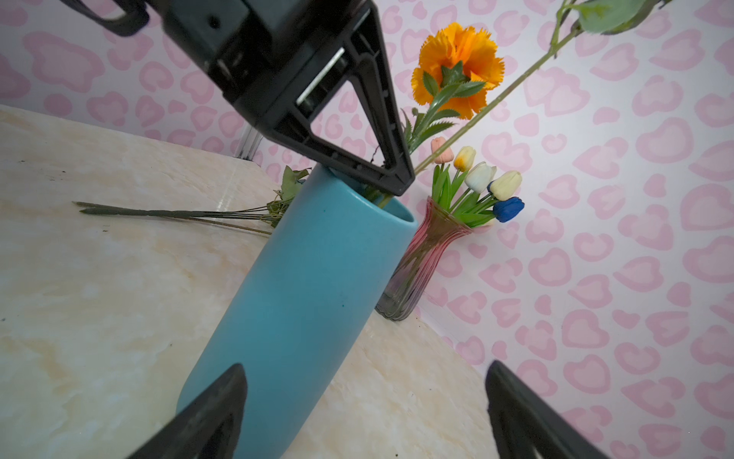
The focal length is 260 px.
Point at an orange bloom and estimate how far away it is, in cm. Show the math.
Pixel: (457, 43)
Edges: (419, 56), (500, 82)
Apparent size = sqrt((500 - 419)^2 + (82 - 56)^2) = 85 px
True size: about 7.4 cm
Depth = focal length * true size / apparent size = 260 * 7.4 / 85 = 22.6 cm
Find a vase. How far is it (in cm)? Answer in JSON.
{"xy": [439, 230], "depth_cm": 44.2}
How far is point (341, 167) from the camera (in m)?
0.124
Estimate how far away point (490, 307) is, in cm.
54.7
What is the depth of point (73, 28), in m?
0.415
